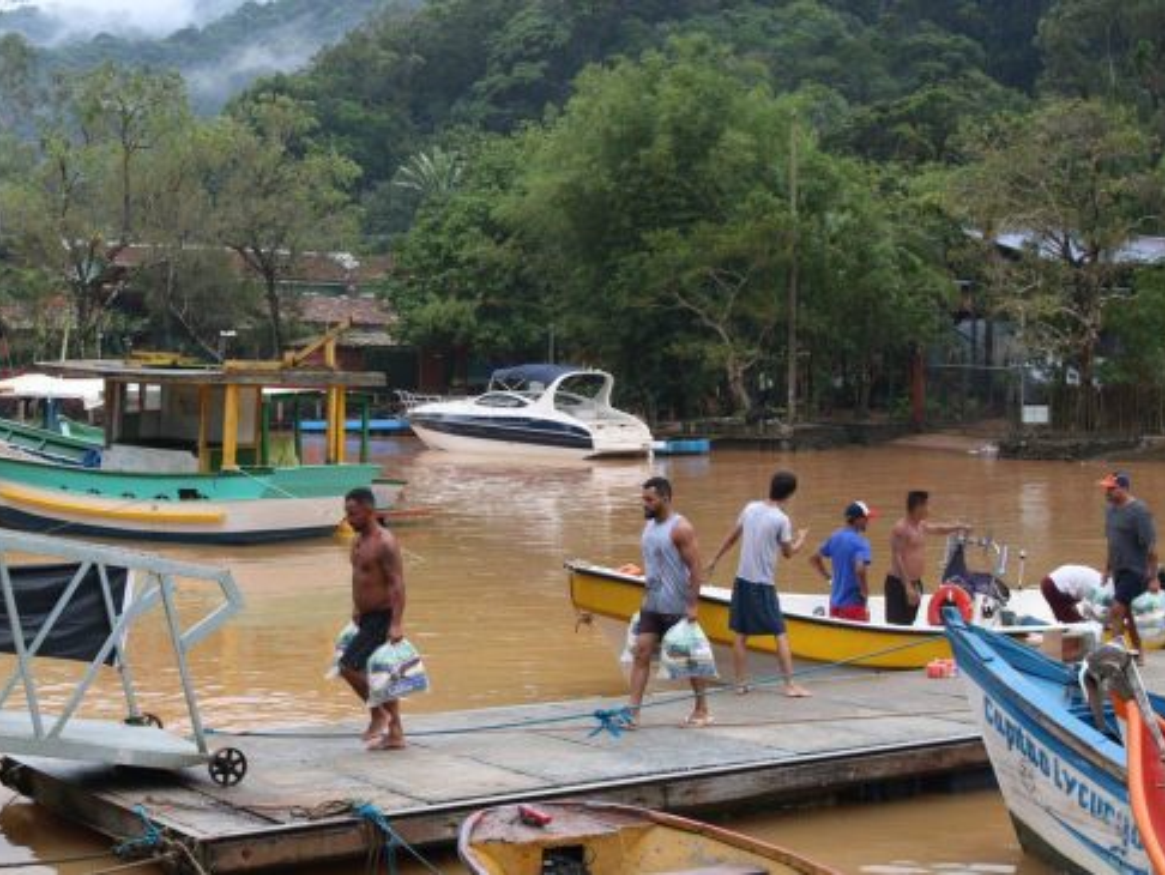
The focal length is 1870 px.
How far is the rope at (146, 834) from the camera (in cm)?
896.1
